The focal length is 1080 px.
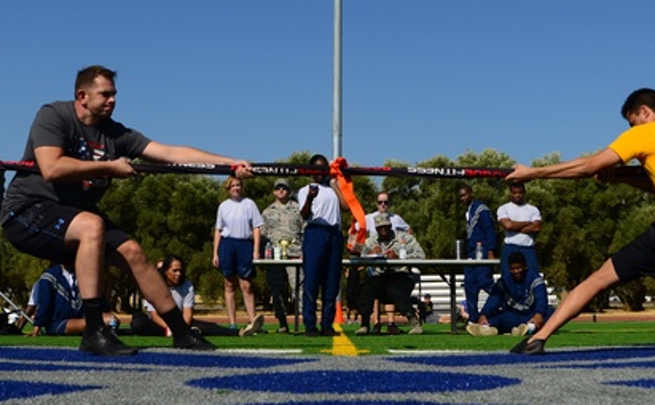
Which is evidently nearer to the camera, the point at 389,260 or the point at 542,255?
the point at 389,260

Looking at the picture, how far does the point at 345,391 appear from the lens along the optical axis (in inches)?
165

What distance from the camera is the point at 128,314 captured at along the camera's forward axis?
35208 mm

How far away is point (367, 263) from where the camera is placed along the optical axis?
43.7 feet

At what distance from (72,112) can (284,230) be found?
805 centimetres

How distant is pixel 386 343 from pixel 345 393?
19.6 feet

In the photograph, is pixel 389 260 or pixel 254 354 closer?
pixel 254 354

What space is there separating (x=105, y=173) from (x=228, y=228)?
6556mm

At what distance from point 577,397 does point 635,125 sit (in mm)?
3940

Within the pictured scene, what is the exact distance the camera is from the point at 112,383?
4.71 meters

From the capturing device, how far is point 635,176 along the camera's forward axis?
25.0ft

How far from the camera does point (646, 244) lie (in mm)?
6960

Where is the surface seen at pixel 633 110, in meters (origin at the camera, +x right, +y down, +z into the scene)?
(2.13, -0.64, 7.48)

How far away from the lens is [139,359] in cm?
685

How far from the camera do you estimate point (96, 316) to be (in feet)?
23.9

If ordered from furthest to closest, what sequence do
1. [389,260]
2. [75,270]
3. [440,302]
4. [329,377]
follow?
[440,302], [389,260], [75,270], [329,377]

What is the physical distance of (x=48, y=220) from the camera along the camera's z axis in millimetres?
7374

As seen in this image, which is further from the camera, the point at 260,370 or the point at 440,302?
the point at 440,302

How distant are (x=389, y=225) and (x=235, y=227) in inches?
93.6

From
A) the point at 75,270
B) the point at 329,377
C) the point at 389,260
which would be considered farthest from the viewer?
the point at 389,260

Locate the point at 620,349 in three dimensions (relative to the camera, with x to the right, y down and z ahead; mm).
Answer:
(2194, 1103, 8067)

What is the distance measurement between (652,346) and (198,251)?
32.0 metres

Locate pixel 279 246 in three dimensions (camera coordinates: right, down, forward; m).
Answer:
(-0.66, 0.61, 14.96)
